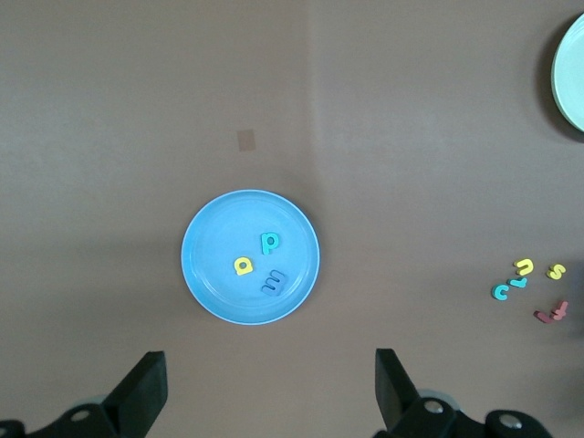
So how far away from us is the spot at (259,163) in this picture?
approx. 51.8 centimeters
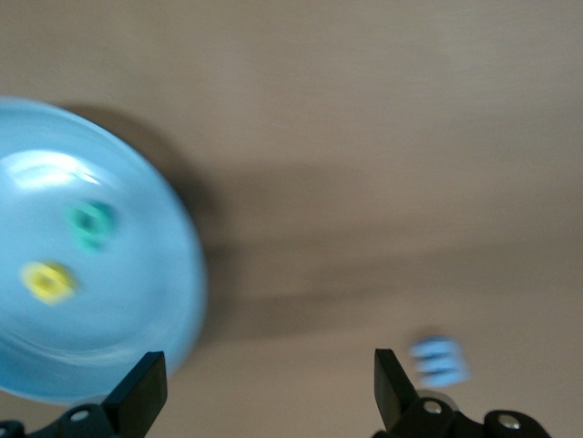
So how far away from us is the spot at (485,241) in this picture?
approx. 22.3 centimeters
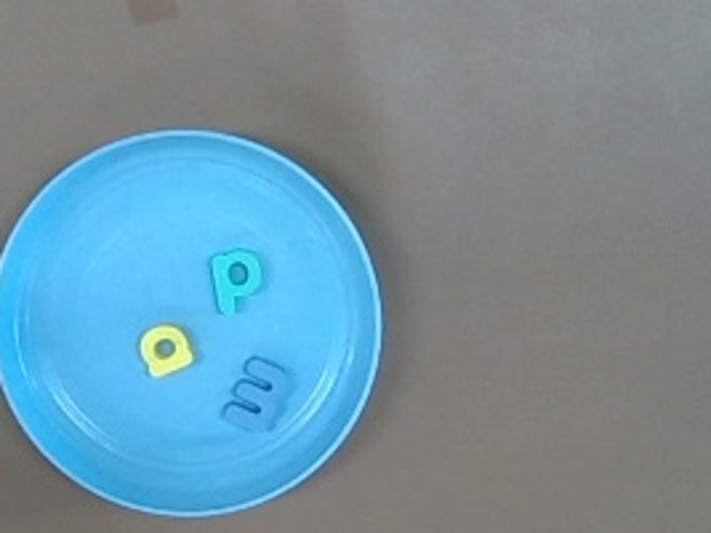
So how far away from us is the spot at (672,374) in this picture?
approx. 56.5 centimeters
